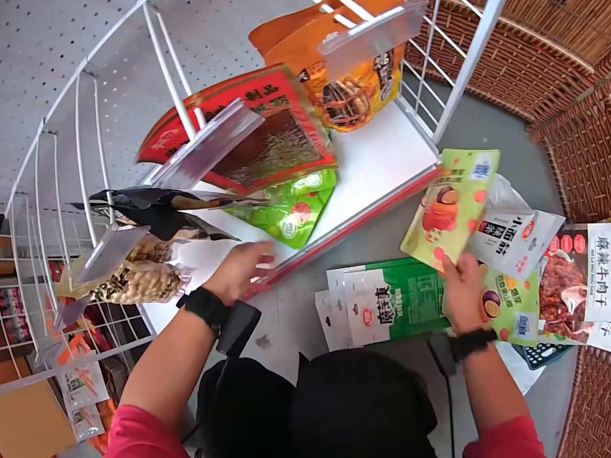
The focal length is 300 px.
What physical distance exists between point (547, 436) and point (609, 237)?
2.021 feet

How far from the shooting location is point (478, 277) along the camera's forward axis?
15.36 inches

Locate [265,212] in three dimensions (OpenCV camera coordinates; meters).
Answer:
(-0.069, -0.027, 0.501)

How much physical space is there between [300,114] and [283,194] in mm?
216

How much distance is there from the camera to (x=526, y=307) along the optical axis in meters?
0.383

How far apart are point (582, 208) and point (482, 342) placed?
386 millimetres

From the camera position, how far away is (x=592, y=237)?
1.039ft

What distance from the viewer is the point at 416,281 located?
1.878 feet

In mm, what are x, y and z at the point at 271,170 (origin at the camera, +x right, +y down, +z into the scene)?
(-49, -82, 408)

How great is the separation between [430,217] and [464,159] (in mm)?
132

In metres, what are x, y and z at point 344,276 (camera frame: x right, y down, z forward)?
(0.079, 0.098, 0.593)

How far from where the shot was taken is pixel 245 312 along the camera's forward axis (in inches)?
13.31

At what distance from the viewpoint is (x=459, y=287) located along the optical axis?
0.388 m

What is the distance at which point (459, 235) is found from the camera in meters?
0.426

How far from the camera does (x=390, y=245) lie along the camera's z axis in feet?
2.104

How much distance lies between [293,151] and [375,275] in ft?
1.098

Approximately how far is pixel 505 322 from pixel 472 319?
14.5cm

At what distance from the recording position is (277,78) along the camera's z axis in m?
0.209
